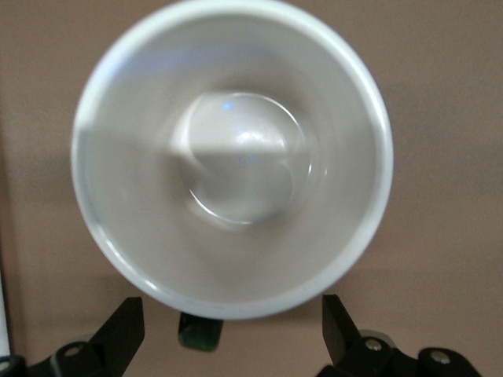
sideways and up-down gripper shift to the cup located at 233,147 ... Left 0.000 m and up 0.082 m
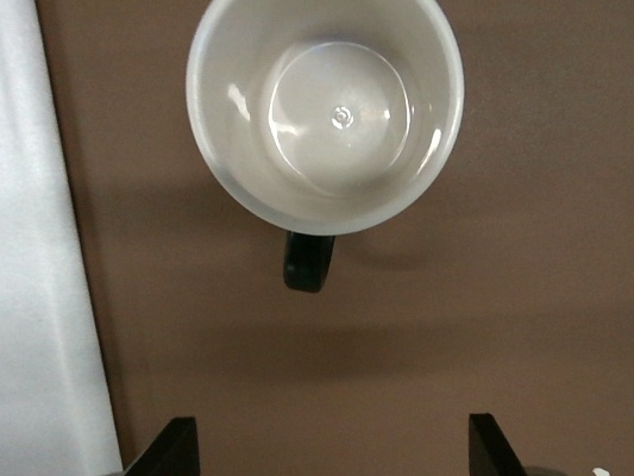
sideways and up-down gripper shift to the cup located at 326,82 ... Left 0.008 m and up 0.138 m
